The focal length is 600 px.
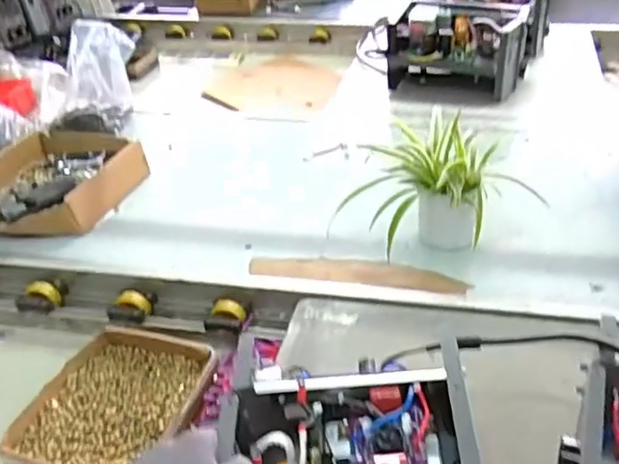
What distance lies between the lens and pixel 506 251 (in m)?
0.830

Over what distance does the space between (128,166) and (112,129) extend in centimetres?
22.0

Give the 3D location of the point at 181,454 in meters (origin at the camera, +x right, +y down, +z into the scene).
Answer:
(-0.091, 0.164, 0.451)

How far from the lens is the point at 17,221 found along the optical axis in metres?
1.011

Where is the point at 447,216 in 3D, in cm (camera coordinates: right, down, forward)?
(20.3, -2.2, 85.5)

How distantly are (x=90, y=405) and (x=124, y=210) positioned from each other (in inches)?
14.75

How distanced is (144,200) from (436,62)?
68.9 centimetres

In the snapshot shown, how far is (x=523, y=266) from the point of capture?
0.807 m

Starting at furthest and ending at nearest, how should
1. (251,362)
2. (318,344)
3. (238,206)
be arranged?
(238,206) > (318,344) > (251,362)

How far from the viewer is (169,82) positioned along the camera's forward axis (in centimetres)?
171.9

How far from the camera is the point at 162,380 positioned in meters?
0.811

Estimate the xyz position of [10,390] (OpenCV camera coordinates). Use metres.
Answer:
(-0.403, 0.219, 0.870)

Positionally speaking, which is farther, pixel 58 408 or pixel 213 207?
pixel 213 207

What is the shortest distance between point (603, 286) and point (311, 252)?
419 millimetres

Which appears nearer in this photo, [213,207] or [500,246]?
[500,246]

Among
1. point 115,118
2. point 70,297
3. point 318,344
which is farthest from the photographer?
point 115,118

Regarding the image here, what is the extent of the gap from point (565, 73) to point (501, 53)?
266 mm

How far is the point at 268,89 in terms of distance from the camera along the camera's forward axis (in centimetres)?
161.5

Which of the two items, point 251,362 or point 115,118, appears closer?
point 251,362

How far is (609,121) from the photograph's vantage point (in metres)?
1.185

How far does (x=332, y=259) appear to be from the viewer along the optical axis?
0.879 metres

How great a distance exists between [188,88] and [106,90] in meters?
0.351

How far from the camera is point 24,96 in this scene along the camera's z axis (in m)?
1.301
